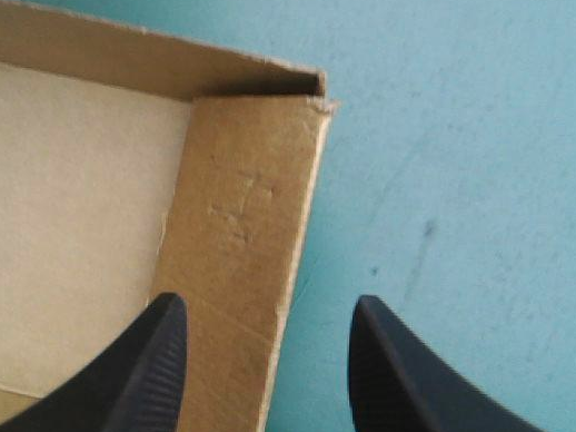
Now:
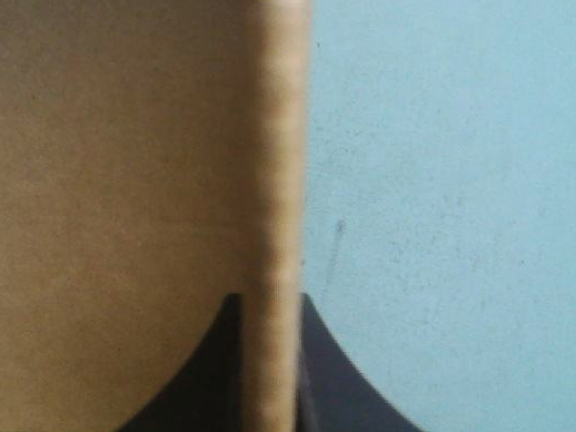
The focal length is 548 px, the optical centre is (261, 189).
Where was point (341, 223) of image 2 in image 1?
[430, 224]
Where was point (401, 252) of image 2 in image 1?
[509, 271]
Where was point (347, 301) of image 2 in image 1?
[427, 328]
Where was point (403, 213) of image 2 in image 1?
[518, 218]
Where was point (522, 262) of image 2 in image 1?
out of view
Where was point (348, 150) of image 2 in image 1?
[453, 124]
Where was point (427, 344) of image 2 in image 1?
[526, 394]
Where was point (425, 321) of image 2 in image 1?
[528, 364]
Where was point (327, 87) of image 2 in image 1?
[434, 28]
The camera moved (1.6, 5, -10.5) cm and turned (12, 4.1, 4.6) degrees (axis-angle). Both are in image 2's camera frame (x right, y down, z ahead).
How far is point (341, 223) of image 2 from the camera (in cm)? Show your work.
Same point in image 1: (430, 224)
Lens distortion: small
Without the rotation = (430, 224) rotated by (-12, -4.1, -4.6) degrees = (400, 328)
Disparity in y = 328 − 223 = 105 px
Pixels from centre = 328 − 189 = 139 px
Depth = (focal length × move down − pixels from centre × move ahead) ÷ disparity = (548 × 5 − 139 × (-10.5)) ÷ 105 = (2740 − (-1459.5)) ÷ 105 = 4199.5 ÷ 105 = 40.0 cm
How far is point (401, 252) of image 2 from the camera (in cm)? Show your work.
Same point in image 1: (509, 271)
Lens distortion: small
Without the rotation = (509, 271) rotated by (-12, -4.1, -4.6) degrees = (485, 370)
Disparity in y = 370 − 252 = 118 px
Pixels from centre = 370 − 189 = 181 px
Depth = (focal length × move down − pixels from centre × move ahead) ÷ disparity = (548 × 5 − 181 × (-10.5)) ÷ 118 = (2740 − (-1900.5)) ÷ 118 = 4640.5 ÷ 118 = 39.3 cm
